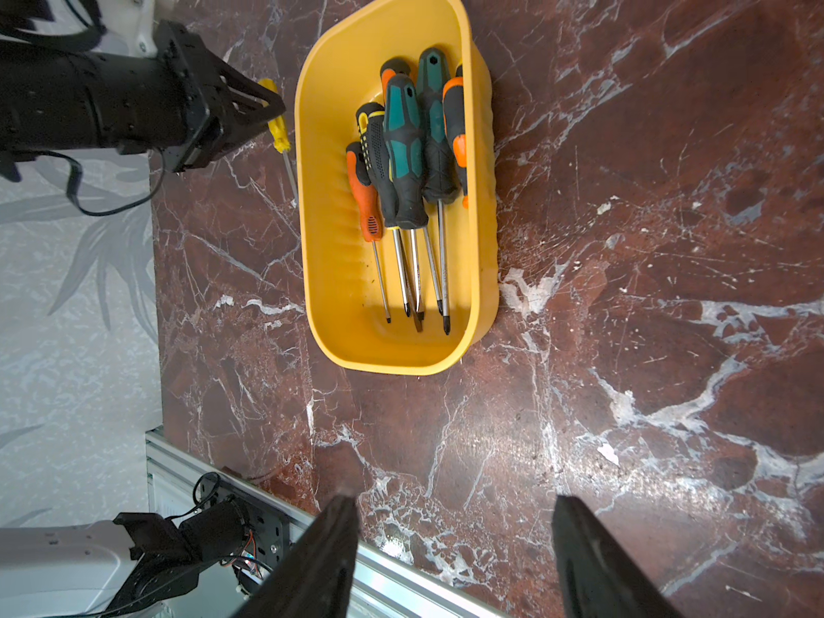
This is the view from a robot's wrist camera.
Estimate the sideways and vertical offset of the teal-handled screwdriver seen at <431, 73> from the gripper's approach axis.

18 millimetres left, 120 millimetres up.

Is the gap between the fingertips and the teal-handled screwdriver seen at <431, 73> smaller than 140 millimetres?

No.

